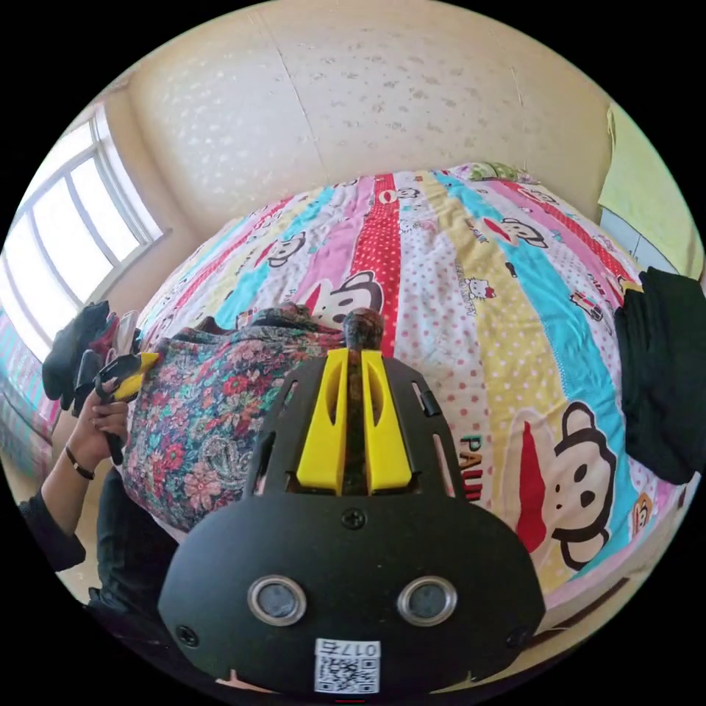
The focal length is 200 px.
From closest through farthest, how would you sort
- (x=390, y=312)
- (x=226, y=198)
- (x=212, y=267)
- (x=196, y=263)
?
(x=390, y=312), (x=212, y=267), (x=196, y=263), (x=226, y=198)

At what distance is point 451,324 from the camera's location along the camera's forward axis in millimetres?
278

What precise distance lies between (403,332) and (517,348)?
16.8 centimetres

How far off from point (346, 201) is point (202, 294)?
77.8 centimetres

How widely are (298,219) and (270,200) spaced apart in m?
0.872

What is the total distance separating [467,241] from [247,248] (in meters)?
0.778

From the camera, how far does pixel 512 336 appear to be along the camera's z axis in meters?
0.244

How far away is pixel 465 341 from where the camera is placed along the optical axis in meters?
0.256

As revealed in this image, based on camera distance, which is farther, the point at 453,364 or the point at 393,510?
the point at 453,364

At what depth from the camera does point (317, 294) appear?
0.407m

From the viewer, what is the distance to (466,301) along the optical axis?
298 mm

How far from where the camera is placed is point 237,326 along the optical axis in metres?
0.418

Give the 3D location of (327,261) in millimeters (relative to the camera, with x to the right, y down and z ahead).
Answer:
(-60, -242, 474)

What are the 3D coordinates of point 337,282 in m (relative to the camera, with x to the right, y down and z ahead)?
(-0.031, -0.159, 0.409)

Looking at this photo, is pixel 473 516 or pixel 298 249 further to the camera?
pixel 298 249

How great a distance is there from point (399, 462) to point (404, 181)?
1.287 metres

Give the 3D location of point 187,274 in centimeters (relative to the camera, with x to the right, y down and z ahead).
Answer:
(-89.7, -46.1, 84.9)

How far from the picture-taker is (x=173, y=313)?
0.584 meters

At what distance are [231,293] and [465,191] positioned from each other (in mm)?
1009

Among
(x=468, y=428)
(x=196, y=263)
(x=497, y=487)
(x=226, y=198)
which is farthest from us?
(x=226, y=198)

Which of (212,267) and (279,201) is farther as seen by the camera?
(279,201)

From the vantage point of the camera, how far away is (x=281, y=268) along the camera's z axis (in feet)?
1.689

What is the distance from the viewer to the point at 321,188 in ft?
3.610
